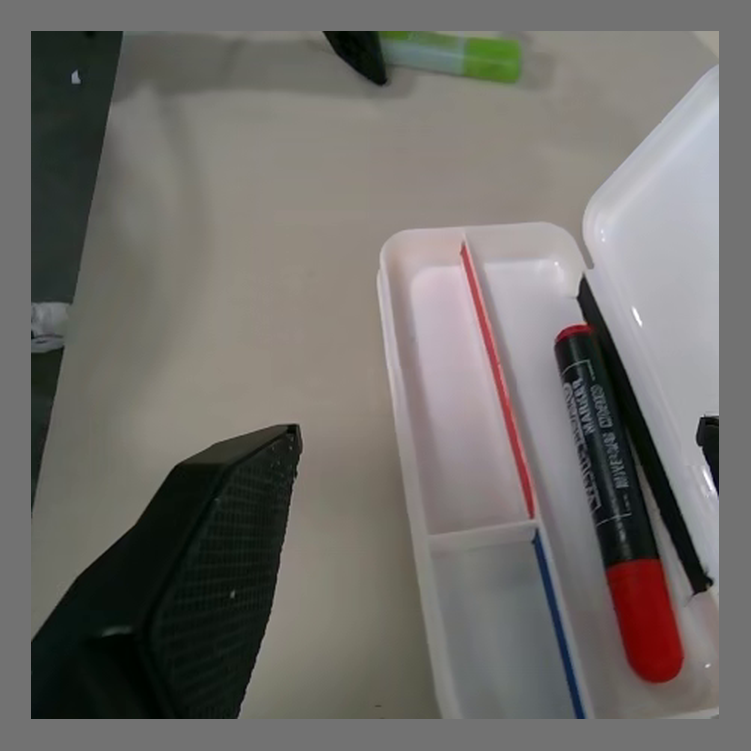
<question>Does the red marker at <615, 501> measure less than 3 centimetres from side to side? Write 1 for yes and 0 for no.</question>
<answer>1</answer>
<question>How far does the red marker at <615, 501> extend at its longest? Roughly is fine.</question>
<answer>Estimated 12 centimetres.</answer>
